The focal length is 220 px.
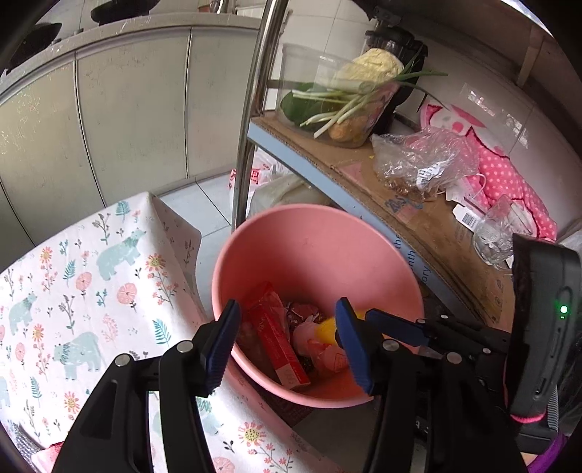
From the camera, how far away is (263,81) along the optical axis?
1.094 feet

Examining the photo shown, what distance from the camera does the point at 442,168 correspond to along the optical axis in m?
0.23

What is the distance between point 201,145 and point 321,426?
101.4 centimetres

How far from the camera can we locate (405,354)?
69 mm

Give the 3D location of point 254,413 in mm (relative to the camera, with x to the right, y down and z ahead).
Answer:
(-25, 119, 128)

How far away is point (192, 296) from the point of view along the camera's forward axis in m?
0.19

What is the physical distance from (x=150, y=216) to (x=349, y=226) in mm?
242

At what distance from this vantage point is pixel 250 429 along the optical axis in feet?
0.39

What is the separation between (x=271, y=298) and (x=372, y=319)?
195 mm

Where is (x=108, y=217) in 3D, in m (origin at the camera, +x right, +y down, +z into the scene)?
(-0.207, -0.035, 0.194)

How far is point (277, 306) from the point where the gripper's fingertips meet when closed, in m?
0.22

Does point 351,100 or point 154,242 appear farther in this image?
point 351,100

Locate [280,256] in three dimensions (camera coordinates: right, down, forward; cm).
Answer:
(-1.2, 1.3, 31.5)

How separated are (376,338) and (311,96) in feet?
1.15

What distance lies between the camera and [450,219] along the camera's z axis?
0.949ft

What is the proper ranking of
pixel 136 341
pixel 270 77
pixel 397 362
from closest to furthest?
pixel 397 362 → pixel 136 341 → pixel 270 77

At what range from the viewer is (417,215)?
268 mm

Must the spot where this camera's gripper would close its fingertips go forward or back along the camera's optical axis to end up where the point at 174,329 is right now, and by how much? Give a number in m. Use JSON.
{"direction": "forward", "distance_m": 0.022}

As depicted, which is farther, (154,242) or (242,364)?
(154,242)

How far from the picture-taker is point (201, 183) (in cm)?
98.4

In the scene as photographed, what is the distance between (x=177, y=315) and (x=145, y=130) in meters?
0.78

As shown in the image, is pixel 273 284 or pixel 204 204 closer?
pixel 273 284

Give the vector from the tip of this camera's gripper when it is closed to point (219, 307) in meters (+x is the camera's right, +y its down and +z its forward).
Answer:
(-0.055, 0.013, 0.039)

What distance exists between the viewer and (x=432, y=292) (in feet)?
0.85

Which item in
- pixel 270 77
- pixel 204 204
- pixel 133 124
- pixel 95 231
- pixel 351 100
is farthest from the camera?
pixel 204 204

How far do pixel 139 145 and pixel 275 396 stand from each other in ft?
2.86

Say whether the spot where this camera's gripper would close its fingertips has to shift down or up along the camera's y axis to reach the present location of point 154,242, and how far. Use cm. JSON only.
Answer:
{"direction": "up", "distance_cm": 4.0}
